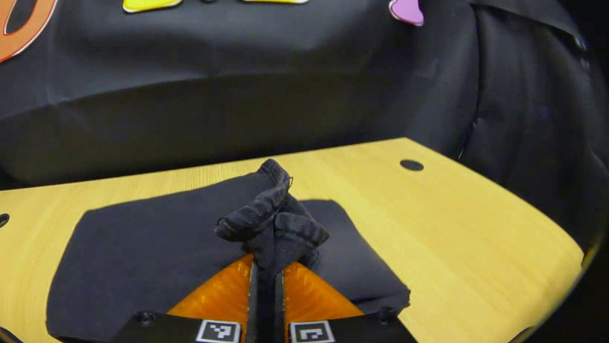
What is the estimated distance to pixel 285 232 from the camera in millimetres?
143

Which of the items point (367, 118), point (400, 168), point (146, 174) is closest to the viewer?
point (146, 174)

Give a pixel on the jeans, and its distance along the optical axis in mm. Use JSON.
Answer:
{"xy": [147, 256], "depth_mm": 176}

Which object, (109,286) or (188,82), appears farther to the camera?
(188,82)

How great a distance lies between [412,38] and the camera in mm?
506

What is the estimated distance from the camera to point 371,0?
388mm

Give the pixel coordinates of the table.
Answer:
(466, 240)

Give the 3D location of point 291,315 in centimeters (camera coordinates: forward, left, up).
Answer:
(8.3, 0.3, -6.9)

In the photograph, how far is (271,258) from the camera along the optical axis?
0.134 meters

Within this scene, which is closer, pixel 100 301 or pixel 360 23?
pixel 100 301

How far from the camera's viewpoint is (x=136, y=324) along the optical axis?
51 mm

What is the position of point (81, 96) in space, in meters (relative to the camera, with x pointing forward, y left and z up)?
(0.234, 0.350, 0.135)

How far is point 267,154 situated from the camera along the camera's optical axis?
0.454 meters

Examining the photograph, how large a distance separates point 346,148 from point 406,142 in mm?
218

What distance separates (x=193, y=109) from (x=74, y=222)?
28.6 centimetres

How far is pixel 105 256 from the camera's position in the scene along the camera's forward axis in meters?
0.158

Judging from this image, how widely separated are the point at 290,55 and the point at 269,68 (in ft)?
0.159

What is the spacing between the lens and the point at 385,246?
10.89 inches

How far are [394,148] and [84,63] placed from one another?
681 millimetres
